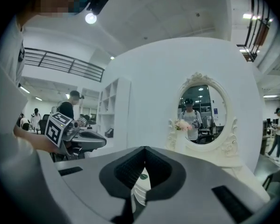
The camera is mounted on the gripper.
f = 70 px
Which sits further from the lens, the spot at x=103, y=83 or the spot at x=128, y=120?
the spot at x=103, y=83

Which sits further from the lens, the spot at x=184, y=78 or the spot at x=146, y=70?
the spot at x=146, y=70

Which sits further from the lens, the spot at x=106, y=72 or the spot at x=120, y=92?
the spot at x=106, y=72

